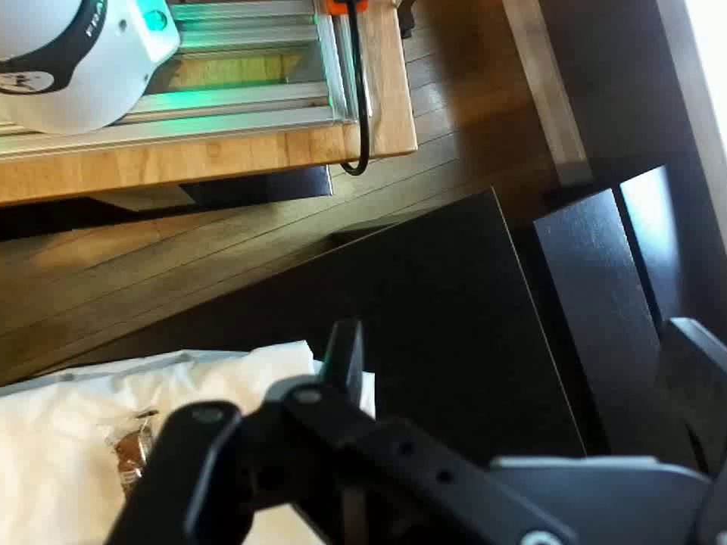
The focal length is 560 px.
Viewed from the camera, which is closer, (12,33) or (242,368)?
(12,33)

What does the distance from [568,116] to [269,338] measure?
1.274 metres

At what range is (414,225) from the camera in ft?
1.899

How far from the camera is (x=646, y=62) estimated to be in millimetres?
1204

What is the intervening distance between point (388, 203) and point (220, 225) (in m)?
0.409

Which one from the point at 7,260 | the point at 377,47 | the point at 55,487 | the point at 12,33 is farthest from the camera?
the point at 7,260

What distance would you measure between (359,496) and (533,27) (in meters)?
1.623

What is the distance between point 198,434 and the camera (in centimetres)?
10.5

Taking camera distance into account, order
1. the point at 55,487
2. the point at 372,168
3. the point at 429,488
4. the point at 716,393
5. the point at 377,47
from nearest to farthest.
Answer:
the point at 429,488, the point at 716,393, the point at 55,487, the point at 377,47, the point at 372,168

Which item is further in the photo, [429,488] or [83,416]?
[83,416]

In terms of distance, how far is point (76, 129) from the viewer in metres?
0.499

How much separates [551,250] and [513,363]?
1.621 feet

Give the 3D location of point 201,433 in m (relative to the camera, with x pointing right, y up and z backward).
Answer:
(-0.030, -0.030, -0.105)

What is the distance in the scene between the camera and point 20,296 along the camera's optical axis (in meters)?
1.225

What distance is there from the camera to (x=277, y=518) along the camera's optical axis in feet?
1.815

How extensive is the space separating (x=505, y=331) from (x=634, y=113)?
3.115 ft

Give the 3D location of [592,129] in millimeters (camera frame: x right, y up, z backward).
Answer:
(610, 383, -1437)

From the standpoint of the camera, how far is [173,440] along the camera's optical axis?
10.4 cm

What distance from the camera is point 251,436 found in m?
0.113

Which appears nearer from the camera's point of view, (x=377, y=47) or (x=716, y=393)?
(x=716, y=393)

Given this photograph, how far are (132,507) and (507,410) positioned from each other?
1.848 feet

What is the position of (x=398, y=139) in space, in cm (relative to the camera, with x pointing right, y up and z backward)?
(3.8, 14.1, -58.8)

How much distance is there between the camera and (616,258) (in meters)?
1.078
